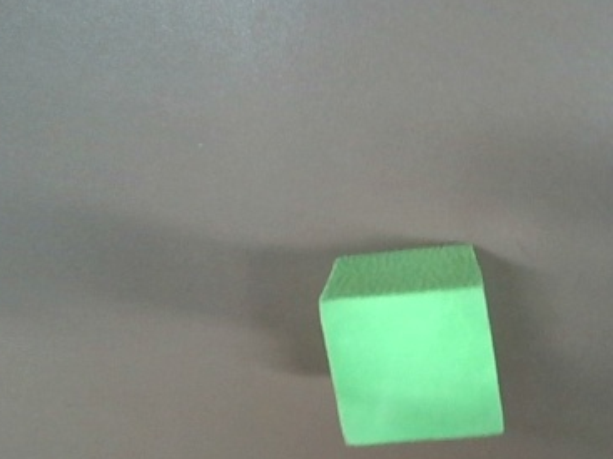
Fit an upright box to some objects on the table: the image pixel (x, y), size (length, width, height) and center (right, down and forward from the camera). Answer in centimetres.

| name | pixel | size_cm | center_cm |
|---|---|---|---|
| green foam block | [410, 348] | [6.1, 5.9, 6.1] | [4.3, 4.2, 25.5] |

